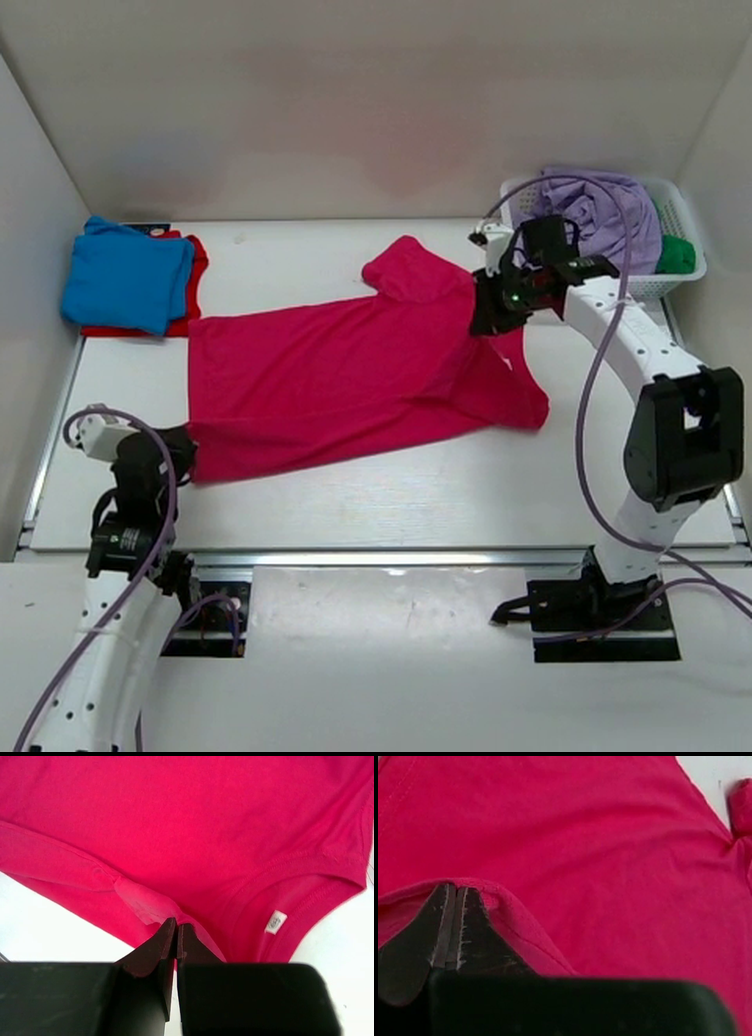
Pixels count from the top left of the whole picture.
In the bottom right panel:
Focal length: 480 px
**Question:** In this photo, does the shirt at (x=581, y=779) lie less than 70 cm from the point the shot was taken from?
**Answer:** yes

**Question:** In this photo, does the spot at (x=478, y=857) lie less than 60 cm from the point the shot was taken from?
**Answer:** yes

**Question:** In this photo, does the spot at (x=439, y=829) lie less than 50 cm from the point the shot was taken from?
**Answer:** yes

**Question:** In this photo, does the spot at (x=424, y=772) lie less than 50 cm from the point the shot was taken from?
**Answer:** yes

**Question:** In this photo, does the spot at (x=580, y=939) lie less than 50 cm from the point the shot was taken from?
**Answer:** yes

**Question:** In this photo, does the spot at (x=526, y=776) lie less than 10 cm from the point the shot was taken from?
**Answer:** no

